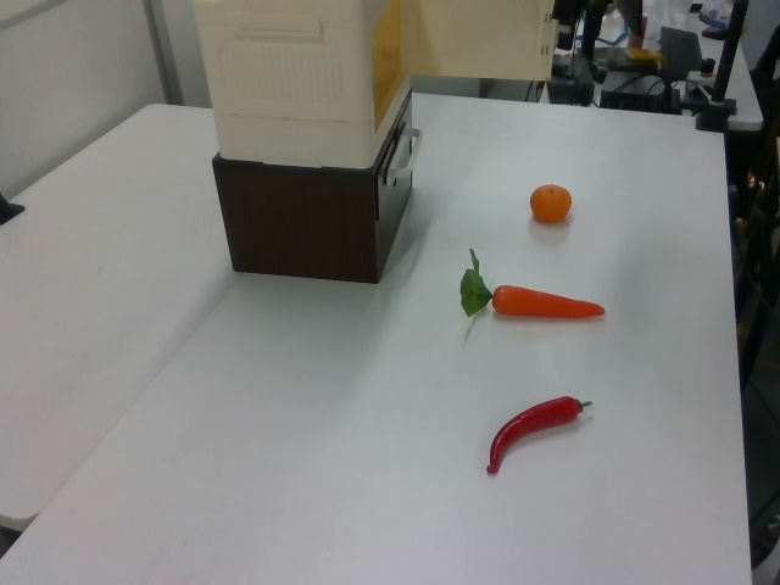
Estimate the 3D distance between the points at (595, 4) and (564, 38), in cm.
10.5
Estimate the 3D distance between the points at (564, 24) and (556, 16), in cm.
2.2
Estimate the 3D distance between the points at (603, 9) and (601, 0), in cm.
1.9
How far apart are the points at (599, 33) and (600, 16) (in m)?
0.025
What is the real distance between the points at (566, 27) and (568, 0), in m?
0.043
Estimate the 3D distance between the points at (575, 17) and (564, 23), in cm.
1.7
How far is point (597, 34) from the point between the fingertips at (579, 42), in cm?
4.4
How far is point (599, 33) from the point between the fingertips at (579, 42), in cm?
4.5
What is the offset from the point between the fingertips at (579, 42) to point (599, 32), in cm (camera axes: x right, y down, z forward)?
3.5, -2.1, 1.9
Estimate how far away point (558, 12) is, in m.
1.053
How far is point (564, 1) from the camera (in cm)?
103.5
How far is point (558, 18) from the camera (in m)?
1.050
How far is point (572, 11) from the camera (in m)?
1.040
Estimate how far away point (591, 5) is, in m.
1.130
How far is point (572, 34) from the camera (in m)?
1.074
